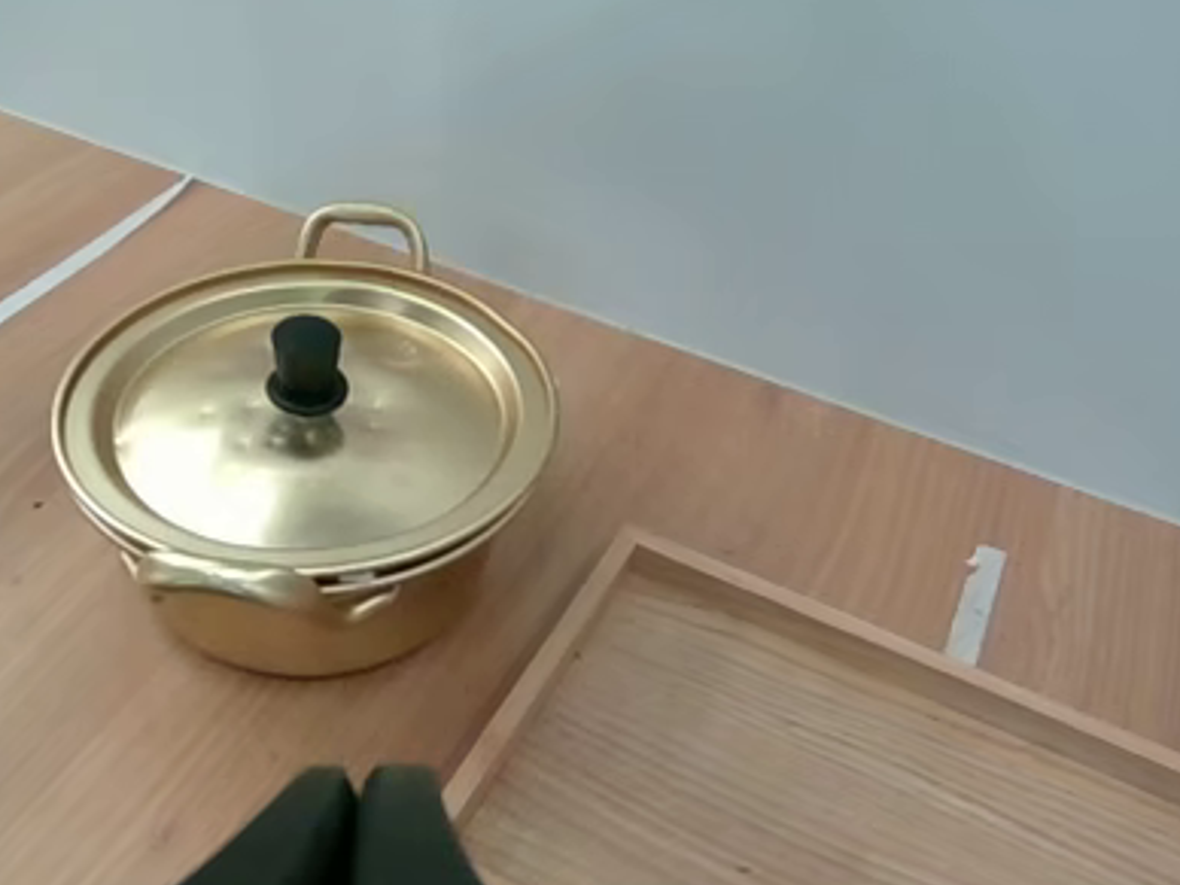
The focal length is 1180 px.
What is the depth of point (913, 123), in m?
0.45
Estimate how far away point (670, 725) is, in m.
0.40
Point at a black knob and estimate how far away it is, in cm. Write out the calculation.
Pixel: (311, 387)
Edges: (304, 415), (314, 319)
Size in pixels = sqrt((314 - 304)^2 + (415 - 319)^2) = 97 px
True size ≈ 3.3 cm
Distance = focal length * true size / size in pixels = 1180 * 3.3 / 97 = 40.1 cm
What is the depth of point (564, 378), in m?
0.55
